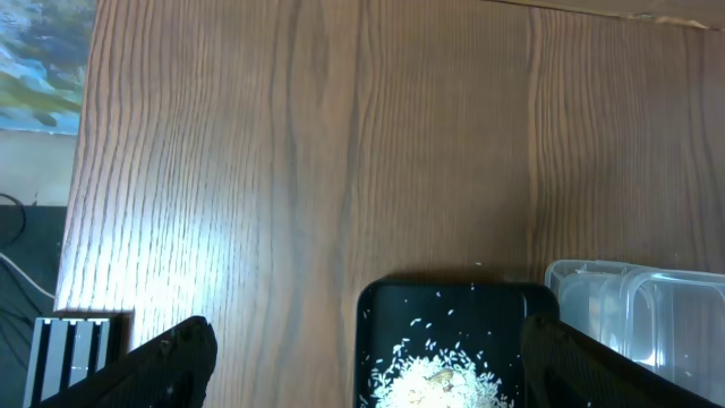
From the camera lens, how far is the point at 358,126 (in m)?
0.379

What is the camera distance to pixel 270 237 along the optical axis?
0.357m

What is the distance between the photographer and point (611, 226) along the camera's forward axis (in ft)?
1.306

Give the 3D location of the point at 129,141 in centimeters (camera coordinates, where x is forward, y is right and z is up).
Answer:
(35.3, -22.8, 6.2)

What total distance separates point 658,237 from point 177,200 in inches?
20.06

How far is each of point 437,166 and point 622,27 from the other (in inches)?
11.28

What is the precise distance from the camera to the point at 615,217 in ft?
1.312

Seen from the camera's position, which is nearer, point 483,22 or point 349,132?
point 349,132

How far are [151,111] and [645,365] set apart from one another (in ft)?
1.865

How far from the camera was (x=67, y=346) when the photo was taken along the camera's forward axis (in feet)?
1.024

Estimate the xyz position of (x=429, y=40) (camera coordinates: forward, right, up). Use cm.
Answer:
(40.0, 7.1, 18.0)

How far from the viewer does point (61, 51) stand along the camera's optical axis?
53.0cm

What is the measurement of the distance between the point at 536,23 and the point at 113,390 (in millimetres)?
490

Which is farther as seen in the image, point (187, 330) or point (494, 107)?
point (494, 107)

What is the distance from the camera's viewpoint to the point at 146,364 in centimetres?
7.0

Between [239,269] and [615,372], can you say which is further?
[239,269]

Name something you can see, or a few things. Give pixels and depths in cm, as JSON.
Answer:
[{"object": "black tray", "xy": [453, 300], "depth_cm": 36.6}]

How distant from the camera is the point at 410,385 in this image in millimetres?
351
